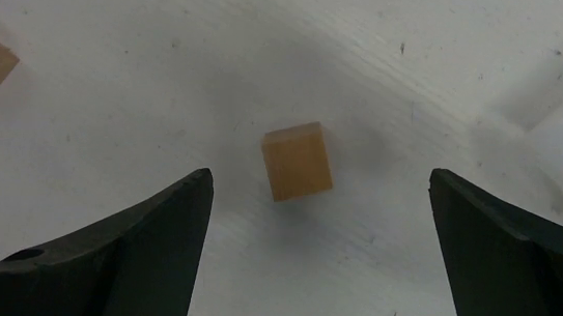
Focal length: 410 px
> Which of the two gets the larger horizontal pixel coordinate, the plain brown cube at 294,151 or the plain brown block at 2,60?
the plain brown cube
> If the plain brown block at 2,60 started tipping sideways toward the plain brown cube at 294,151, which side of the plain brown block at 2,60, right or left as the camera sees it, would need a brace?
right
